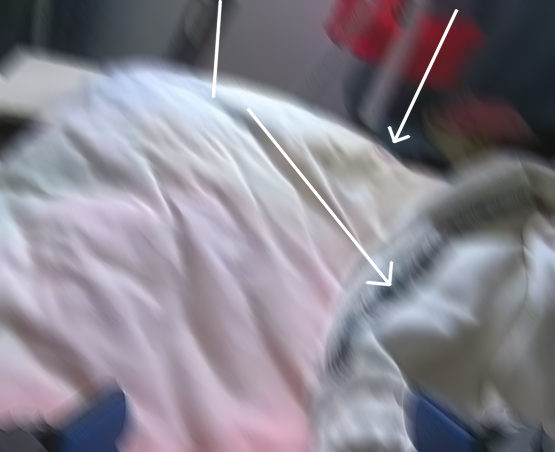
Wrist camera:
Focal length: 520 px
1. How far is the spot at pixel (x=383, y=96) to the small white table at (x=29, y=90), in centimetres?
Approx. 80.3 cm.
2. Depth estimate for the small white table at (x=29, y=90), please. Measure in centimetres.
Approx. 105.6 cm.
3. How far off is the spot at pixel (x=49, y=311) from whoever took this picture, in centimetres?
Approx. 27.6 cm.
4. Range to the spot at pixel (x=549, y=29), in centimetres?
Approx. 142.1 cm.
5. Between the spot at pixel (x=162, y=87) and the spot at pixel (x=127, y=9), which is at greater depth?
The spot at pixel (x=127, y=9).
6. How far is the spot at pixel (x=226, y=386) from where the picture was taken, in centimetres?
Approx. 29.0 cm.
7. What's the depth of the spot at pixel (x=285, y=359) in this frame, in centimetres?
Approx. 32.6 cm.
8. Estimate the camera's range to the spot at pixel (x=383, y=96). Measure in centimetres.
Approx. 113.4 cm.
